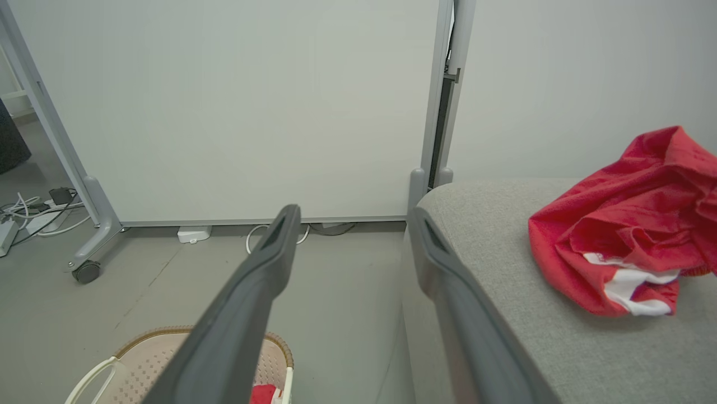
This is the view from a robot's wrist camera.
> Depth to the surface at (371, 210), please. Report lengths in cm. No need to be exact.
85 centimeters.
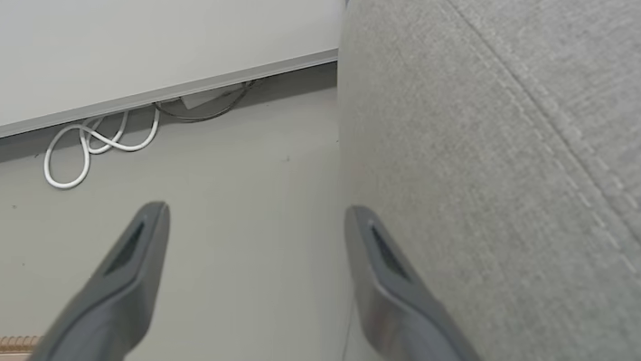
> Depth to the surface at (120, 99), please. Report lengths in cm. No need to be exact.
65 centimeters.
